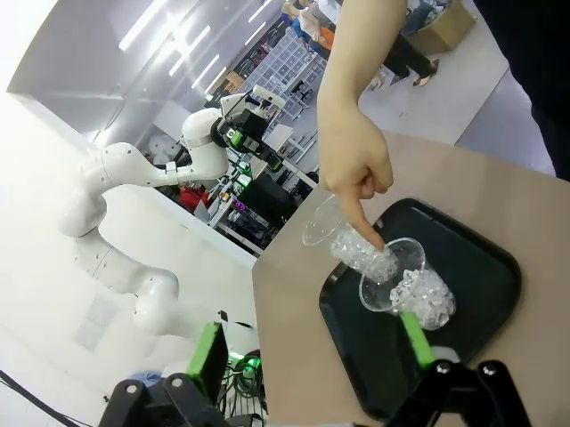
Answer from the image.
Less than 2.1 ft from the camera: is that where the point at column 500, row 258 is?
yes
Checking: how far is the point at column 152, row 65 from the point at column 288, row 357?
15.2 ft
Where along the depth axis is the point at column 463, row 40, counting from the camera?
9.3 ft
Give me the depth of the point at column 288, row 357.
2.1 ft
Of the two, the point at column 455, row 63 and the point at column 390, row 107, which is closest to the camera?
the point at column 455, row 63
